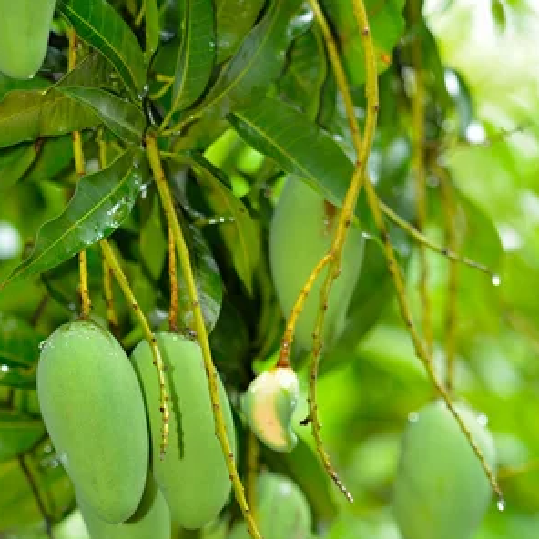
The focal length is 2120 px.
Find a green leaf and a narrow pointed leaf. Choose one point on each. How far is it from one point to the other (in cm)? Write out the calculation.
Green leaf: pixel (10, 124), depth ≈ 117.6 cm
Narrow pointed leaf: pixel (86, 215), depth ≈ 111.0 cm
Offset in the image plane ≈ 7.4 cm
Depth offset = 117.6 − 111.0 = 6.6 cm
Distance = √(offset in the image plane² + depth offset²) = √(7.4² + 6.6²) = 9.9 cm
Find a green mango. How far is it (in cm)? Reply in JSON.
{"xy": [95, 417], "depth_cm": 112.0}
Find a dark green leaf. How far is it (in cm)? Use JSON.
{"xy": [257, 55], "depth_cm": 121.0}
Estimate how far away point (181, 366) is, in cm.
117.4
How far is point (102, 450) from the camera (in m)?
1.12
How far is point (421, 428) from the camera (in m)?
1.42
